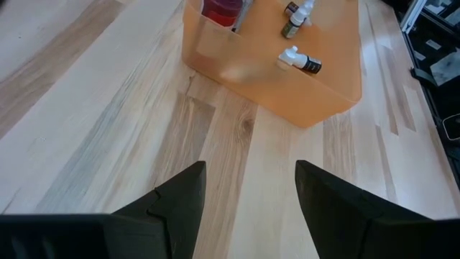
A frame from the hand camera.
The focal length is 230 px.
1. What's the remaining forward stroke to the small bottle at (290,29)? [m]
0.273
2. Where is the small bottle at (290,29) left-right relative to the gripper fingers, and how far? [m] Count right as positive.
0.074
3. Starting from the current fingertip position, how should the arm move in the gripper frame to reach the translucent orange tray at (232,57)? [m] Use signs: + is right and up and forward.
[-0.010, 0.047, 0.129]
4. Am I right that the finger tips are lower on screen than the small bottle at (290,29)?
yes
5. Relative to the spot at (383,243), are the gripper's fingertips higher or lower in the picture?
higher
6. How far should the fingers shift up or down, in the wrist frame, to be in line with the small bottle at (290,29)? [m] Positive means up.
0.080
